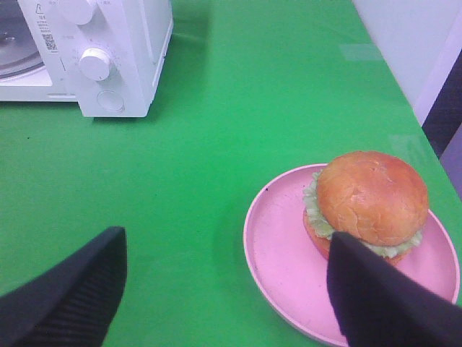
- How far is the round button at pixel (x=110, y=100) located from the pink plate at pixel (x=287, y=267) (mm)? Roughly is fine. Tell me briefly.
- Around 319 mm.
- Which one is less deep in the scene, the burger or the pink plate? Tell me briefly.
- Closer: the burger
- Before the grasp: does the round button at pixel (x=110, y=100) fit within a 50 mm grip aperture? Answer yes or no.
- Yes
- I want to know how far the round button at pixel (x=110, y=100) is from the camera. Report lengths in mm. Roughly is fine. Tell me briefly.
- 496 mm from the camera.
